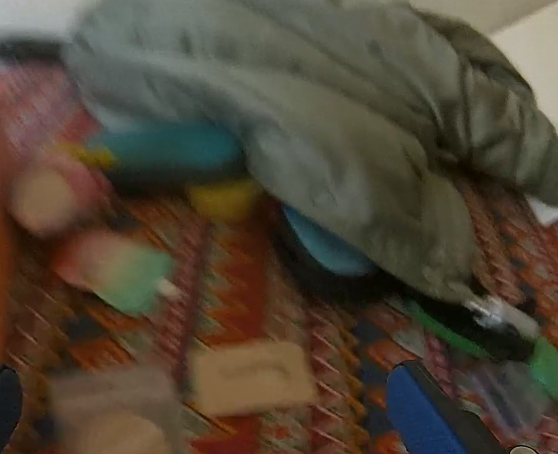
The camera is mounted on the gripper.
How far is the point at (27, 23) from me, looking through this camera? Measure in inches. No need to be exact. 24 inches
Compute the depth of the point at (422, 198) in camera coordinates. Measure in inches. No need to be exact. 15 inches
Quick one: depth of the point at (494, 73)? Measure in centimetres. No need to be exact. 56 centimetres
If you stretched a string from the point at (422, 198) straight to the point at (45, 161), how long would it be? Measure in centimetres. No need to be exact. 31 centimetres
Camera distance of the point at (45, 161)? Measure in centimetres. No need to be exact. 29 centimetres
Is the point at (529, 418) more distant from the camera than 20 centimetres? yes
